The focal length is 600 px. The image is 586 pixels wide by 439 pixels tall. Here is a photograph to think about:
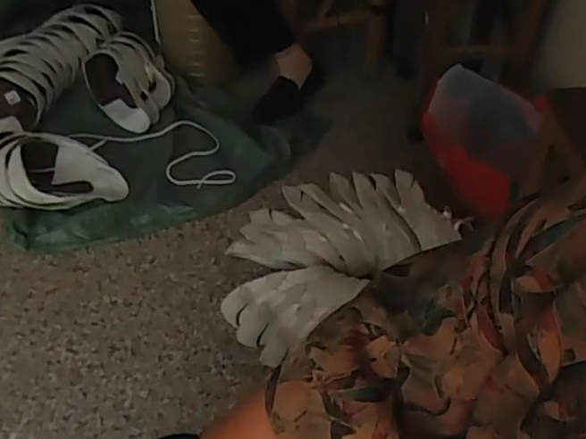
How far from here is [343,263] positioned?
998mm

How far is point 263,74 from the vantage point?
1507 millimetres

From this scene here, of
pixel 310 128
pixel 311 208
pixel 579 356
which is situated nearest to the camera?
pixel 579 356

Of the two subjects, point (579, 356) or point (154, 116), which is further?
point (154, 116)

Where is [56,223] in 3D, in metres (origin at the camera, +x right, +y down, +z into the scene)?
(-0.460, 0.008, 1.176)

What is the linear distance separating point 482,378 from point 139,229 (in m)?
0.98

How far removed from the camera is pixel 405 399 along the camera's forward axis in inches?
13.26

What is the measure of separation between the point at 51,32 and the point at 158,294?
823 mm

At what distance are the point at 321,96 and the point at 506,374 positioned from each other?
1.21 metres

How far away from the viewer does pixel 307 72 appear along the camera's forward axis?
5.055ft

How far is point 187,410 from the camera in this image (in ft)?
3.07

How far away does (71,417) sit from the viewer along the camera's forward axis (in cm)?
91.8

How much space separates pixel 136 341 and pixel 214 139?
53.6 centimetres

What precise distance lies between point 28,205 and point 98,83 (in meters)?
0.41

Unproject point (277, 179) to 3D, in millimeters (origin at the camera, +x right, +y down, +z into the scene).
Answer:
(-34, -86, 1290)

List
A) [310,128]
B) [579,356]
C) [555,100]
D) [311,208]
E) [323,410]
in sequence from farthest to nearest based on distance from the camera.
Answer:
[310,128] > [311,208] > [555,100] > [323,410] > [579,356]

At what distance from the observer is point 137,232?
1.19 meters

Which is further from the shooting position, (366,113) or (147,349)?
(366,113)

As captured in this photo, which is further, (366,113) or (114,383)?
(366,113)

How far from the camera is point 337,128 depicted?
1.45 meters

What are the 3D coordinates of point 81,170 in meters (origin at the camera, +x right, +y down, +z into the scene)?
(-0.439, -0.101, 1.252)

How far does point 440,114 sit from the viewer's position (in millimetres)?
1167

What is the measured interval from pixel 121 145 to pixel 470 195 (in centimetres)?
77.3
